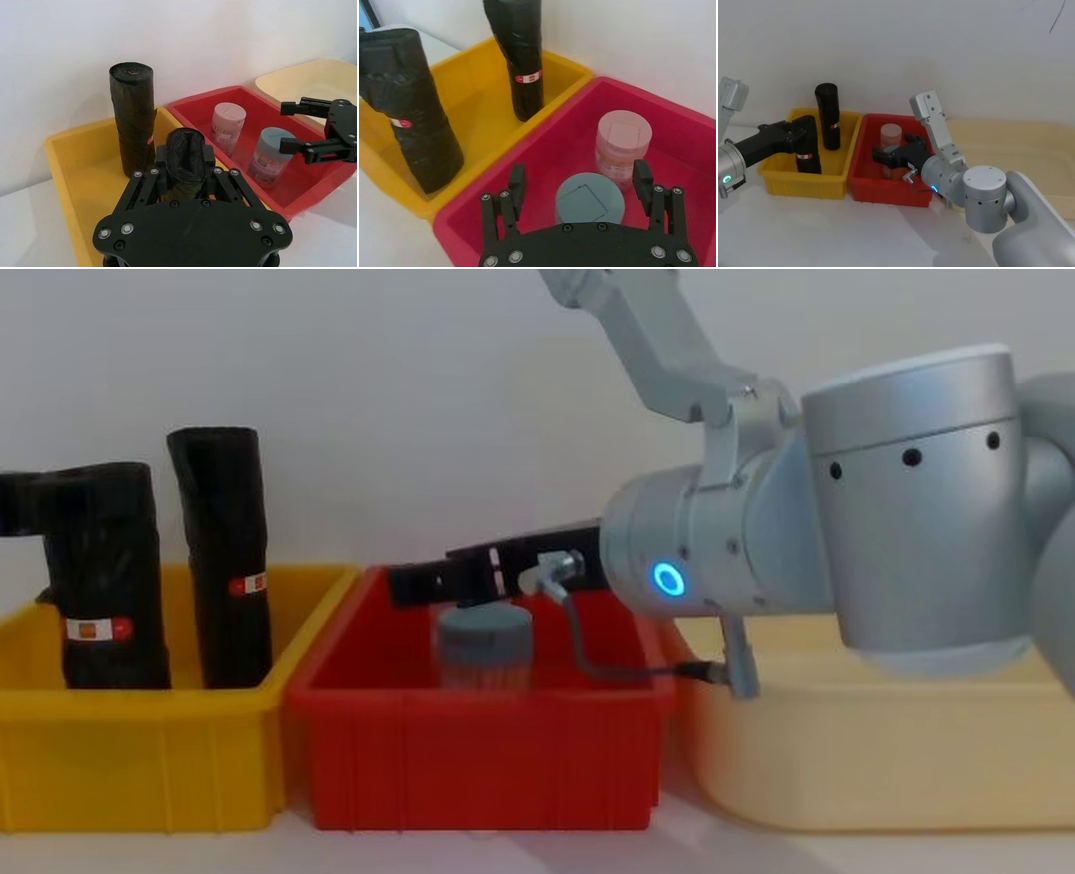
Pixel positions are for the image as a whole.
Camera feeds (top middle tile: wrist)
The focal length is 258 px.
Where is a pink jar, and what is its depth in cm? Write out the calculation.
Location: (623, 141)
Edges: (597, 132), (643, 158)
Apparent size = sqrt((643 - 597)^2 + (158 - 132)^2) = 53 px
Actual size: about 4.9 cm
Distance from the camera = focal length * actual size / apparent size = 258 * 4.9 / 53 = 23.9 cm
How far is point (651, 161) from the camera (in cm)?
30.4
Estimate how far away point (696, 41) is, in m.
0.243
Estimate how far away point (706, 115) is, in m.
0.274
